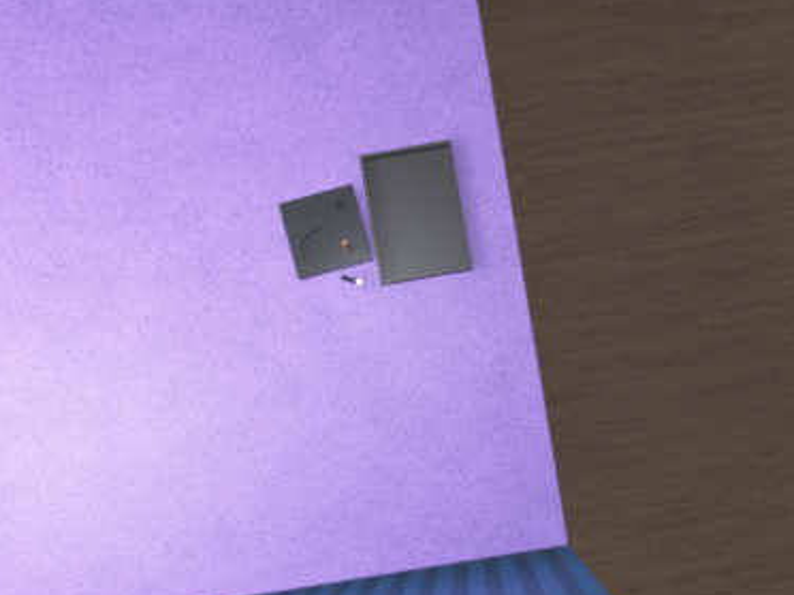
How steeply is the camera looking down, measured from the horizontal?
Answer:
79°
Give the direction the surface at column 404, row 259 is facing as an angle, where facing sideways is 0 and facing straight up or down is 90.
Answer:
90°
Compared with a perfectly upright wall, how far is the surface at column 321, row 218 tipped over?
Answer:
88°
